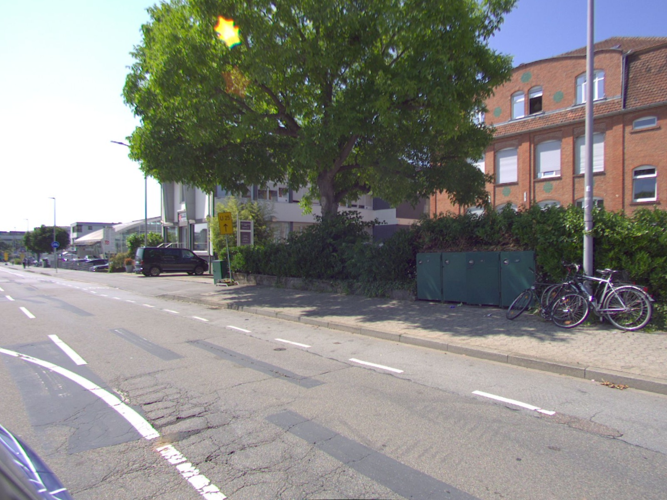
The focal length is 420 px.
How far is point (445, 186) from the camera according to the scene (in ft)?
41.8

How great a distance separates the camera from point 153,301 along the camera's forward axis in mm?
16007

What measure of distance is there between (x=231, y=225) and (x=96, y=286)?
12307 mm

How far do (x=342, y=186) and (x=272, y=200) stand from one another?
2318cm

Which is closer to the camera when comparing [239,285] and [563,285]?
[563,285]

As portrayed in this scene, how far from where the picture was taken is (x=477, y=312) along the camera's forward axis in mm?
8959

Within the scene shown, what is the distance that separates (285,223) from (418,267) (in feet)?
84.7

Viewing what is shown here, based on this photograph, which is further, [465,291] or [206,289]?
[206,289]

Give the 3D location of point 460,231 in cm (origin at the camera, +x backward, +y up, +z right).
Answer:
(-971, 42, 300)

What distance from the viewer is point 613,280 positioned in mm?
6881

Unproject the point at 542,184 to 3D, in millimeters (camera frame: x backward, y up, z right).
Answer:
(-27898, 4376, 14370)

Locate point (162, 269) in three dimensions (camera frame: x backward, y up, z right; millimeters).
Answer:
(-28919, -1276, -11592)

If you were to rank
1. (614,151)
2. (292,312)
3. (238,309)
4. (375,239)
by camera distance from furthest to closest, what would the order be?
1. (614,151)
2. (375,239)
3. (238,309)
4. (292,312)

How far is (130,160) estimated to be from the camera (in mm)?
14845

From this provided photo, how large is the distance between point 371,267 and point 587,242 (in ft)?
19.0

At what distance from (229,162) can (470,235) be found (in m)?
9.01

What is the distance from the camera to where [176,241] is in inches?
1449

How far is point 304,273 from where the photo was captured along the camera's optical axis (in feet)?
47.0

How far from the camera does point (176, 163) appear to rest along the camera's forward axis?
528 inches

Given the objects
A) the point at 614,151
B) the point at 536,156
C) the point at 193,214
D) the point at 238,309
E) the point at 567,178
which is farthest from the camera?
the point at 193,214

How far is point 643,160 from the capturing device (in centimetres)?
2334

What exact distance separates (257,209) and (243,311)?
1945cm
